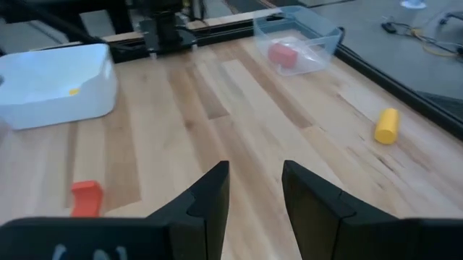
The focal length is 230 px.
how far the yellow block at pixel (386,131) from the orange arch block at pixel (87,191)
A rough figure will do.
44 centimeters.
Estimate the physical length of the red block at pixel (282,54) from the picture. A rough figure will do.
7 centimeters.
